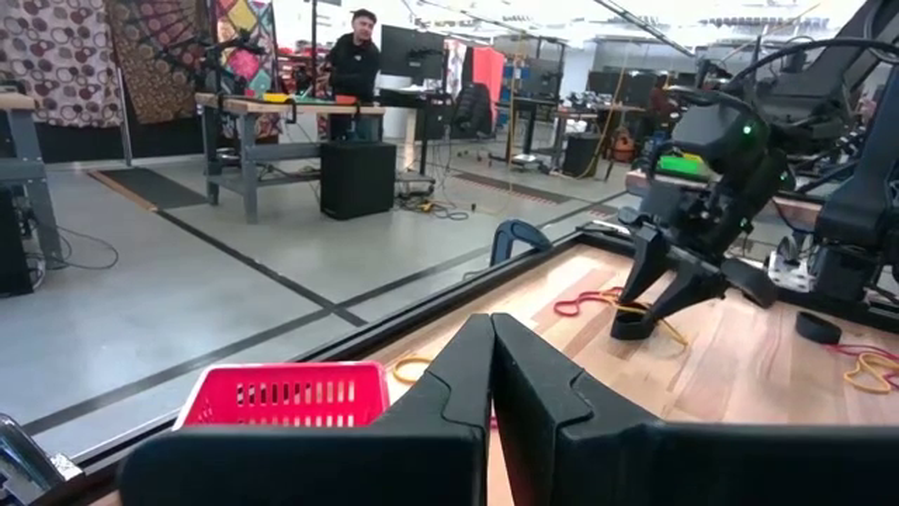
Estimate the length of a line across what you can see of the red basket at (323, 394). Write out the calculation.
Actual span ~ 11.1 cm
Edge pixels: (189, 396), (386, 393)
Apparent span = sqrt((386 - 189)**2 + (396 - 393)**2) = 197 px
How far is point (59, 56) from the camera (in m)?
3.56
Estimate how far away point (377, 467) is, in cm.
3.6
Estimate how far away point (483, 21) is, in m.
4.90
